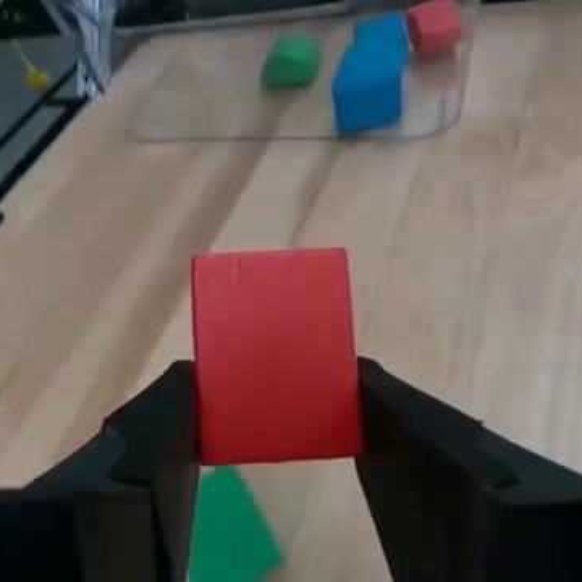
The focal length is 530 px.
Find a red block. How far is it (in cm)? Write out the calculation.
Pixel: (272, 320)
Edges: (271, 253), (282, 461)
Size in pixels = √((282 - 271)² + (461 - 253)²) = 208 px
True size ≈ 3.8 cm
Distance = focal length × true size / size in pixels = 530 × 3.8 / 208 = 9.7 cm
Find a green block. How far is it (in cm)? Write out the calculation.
Pixel: (290, 63)
Edges: (265, 61), (319, 61)
Size in pixels = 319 - 265 = 54 px
True size ≈ 3.7 cm
Distance = focal length × true size / size in pixels = 530 × 3.7 / 54 = 36.3 cm
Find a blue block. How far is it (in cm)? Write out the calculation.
Pixel: (369, 73)
Edges: (333, 86), (401, 92)
Size in pixels = √((401 - 333)² + (92 - 86)²) = 68 px
True size ≈ 3.9 cm
Distance = focal length × true size / size in pixels = 530 × 3.9 / 68 = 30.4 cm
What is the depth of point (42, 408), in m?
0.254
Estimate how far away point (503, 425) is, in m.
0.192
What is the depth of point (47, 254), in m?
0.329
